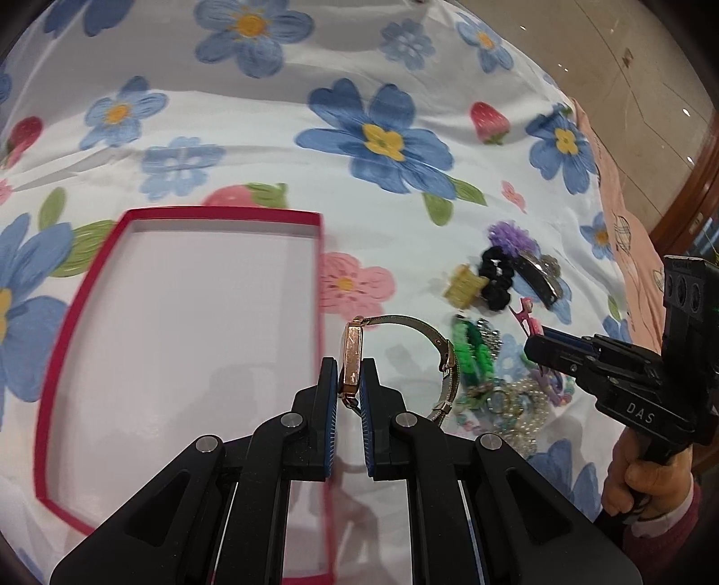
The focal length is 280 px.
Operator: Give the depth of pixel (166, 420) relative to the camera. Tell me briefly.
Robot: 143 mm, roughly.
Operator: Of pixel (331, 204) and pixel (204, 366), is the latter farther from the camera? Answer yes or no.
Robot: No.
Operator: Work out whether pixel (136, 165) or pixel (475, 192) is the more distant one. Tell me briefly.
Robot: Pixel (475, 192) is further away.
